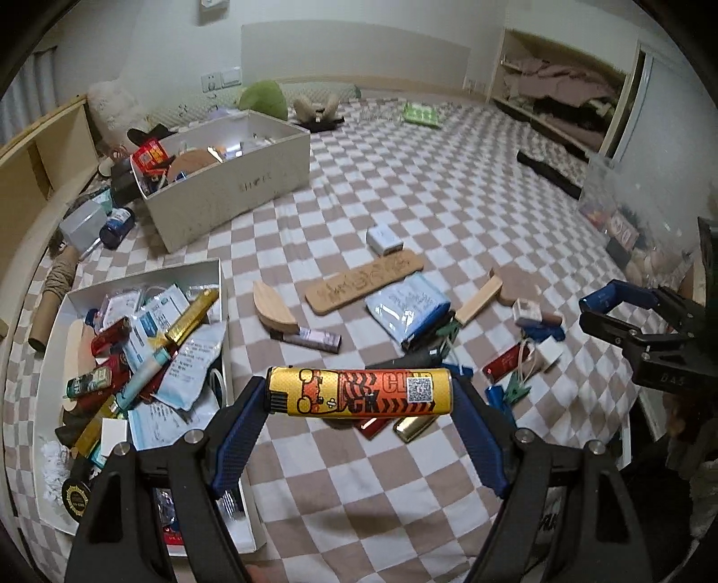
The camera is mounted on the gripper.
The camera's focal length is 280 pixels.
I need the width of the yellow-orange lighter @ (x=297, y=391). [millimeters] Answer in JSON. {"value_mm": 20}
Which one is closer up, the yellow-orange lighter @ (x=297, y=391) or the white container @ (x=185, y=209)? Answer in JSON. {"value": "yellow-orange lighter"}
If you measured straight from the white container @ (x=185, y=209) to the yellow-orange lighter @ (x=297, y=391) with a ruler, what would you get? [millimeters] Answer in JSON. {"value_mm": 384}
